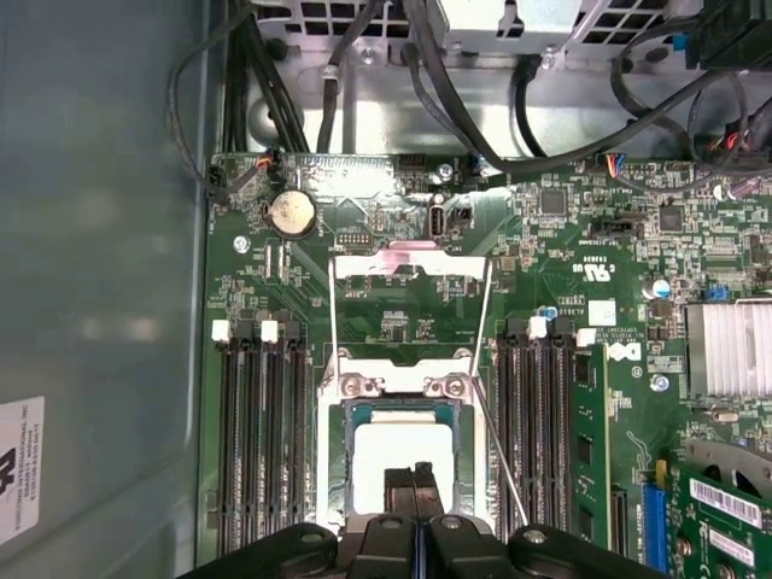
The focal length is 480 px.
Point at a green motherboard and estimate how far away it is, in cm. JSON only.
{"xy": [384, 290], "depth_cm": 22.2}
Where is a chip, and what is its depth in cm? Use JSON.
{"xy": [550, 199], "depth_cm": 22.8}
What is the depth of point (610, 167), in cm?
21.2
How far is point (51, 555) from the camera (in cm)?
11.7
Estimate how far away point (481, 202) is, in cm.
22.7
